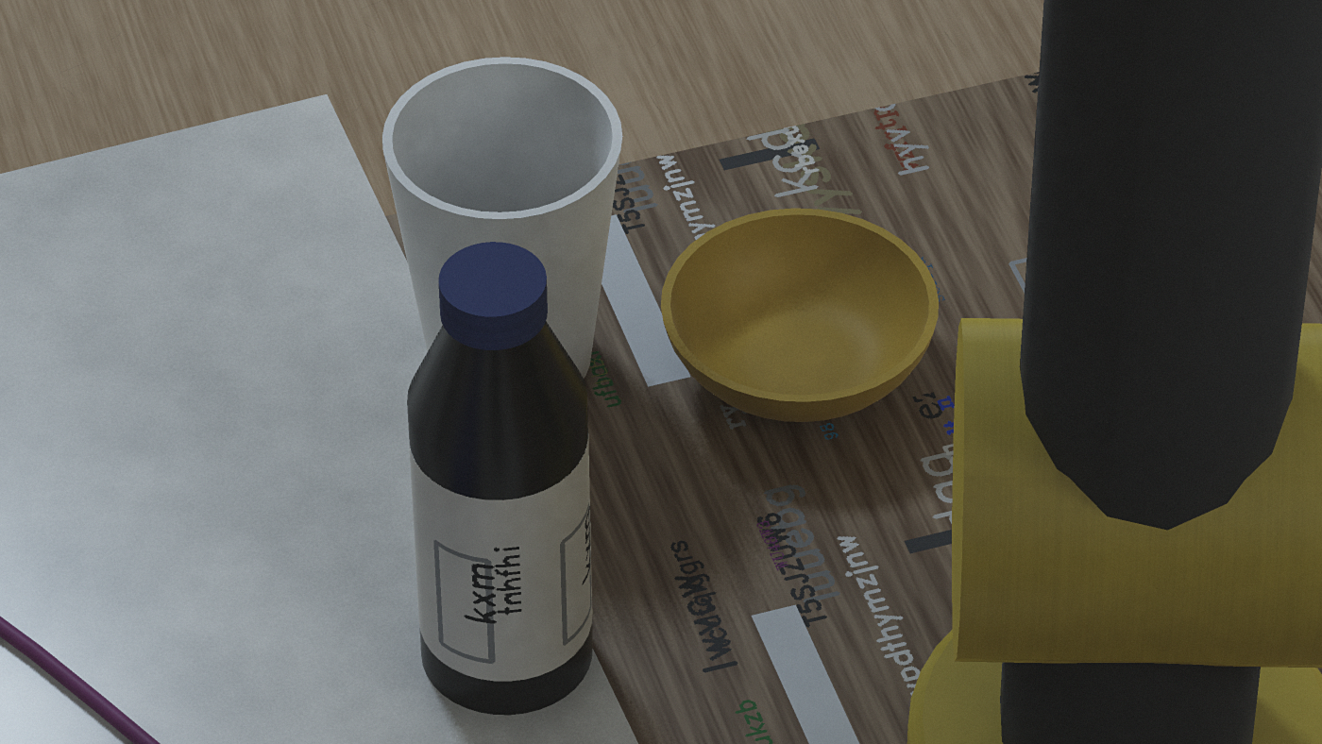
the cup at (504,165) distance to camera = 165 centimeters
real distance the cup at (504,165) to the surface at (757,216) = 8 centimeters
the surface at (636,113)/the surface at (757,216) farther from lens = the surface at (636,113)
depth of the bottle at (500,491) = 149 centimeters
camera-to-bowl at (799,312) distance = 168 centimeters
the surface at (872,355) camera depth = 166 centimeters
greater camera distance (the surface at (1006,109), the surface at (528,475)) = the surface at (1006,109)
